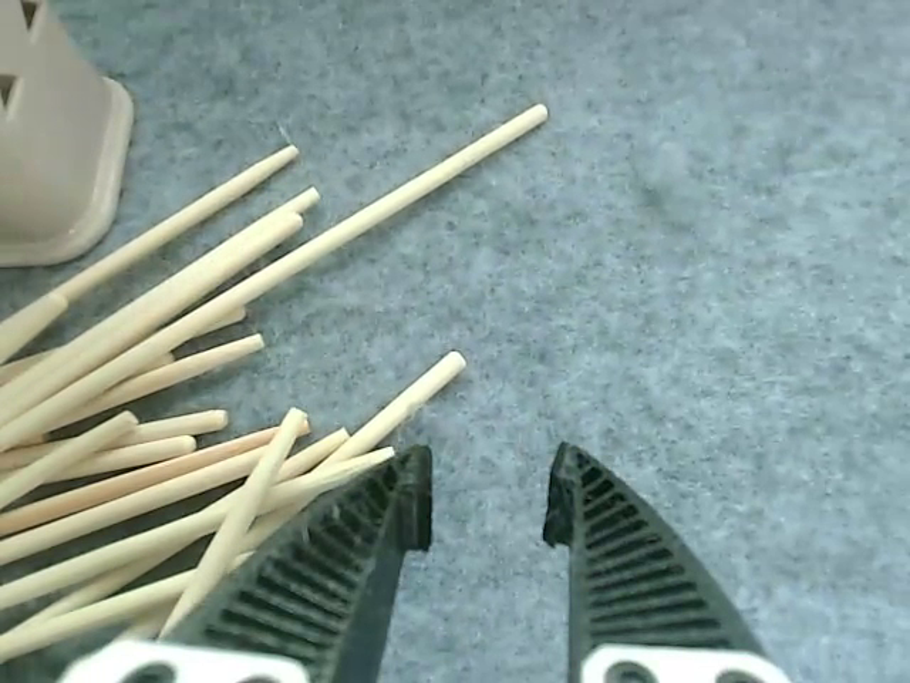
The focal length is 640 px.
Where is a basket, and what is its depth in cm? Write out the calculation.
Location: (50, 158)
Edge pixels: (66, 34), (66, 261)
Apparent size = 261 − 34 = 227 px
True size ≈ 6.5 cm
Distance = focal length × true size / apparent size = 640 × 6.5 / 227 = 18.3 cm
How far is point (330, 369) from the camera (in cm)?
17.4
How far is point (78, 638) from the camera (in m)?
0.15
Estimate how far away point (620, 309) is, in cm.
17.8
